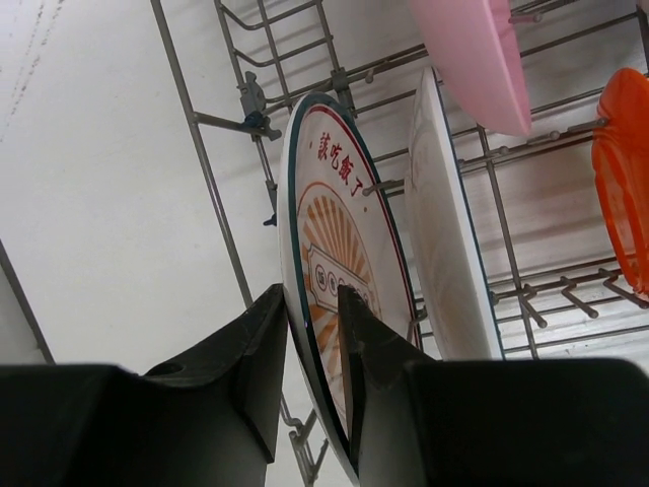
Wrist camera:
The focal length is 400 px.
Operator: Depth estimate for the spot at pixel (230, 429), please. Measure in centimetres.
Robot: 6.3 cm
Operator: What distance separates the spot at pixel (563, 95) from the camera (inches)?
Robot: 11.4 in
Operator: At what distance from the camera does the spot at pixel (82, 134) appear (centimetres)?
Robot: 40.3 cm
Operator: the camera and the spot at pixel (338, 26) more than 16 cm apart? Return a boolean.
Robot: true
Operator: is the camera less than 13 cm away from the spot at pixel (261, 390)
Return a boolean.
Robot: true
